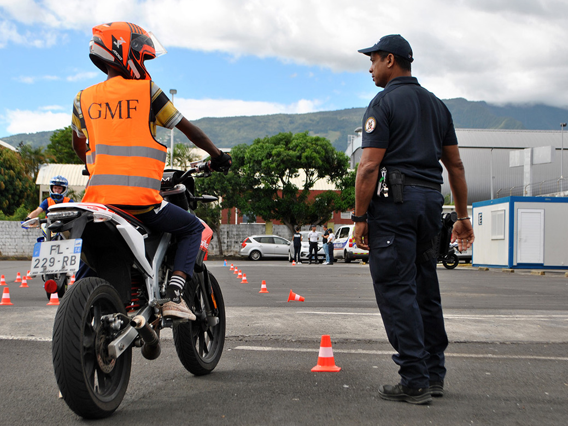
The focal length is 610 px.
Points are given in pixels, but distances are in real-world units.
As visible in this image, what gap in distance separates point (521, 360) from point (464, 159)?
69425 mm

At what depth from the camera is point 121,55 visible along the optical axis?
357 centimetres

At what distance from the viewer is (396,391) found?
3.42 m

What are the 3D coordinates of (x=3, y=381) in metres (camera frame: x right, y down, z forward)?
(-1.76, 1.06, 3.75)

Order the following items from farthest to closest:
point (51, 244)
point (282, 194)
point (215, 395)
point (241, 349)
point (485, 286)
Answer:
point (282, 194) → point (485, 286) → point (241, 349) → point (215, 395) → point (51, 244)

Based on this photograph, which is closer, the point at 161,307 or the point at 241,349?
the point at 161,307

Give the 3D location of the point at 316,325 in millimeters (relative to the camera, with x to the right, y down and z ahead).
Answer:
(342, 1175, 6358)

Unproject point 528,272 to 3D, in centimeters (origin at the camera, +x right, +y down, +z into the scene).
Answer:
(803, 196, 2022)

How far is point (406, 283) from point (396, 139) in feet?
2.75

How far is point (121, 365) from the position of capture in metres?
3.20

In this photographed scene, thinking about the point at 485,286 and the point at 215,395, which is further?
the point at 485,286

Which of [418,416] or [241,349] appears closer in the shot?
[418,416]

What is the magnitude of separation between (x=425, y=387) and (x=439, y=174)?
1.25m

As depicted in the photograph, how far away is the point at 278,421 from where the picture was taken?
9.82 feet

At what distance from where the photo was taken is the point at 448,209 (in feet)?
108

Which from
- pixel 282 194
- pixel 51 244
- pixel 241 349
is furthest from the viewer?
pixel 282 194

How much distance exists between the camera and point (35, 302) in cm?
889

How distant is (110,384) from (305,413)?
3.34 ft

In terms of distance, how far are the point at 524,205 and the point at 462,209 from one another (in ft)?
63.1

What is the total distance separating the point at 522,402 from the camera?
135 inches

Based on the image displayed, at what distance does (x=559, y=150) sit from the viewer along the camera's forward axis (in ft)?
231

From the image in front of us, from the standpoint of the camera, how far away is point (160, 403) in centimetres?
334

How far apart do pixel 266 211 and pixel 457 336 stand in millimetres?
31842
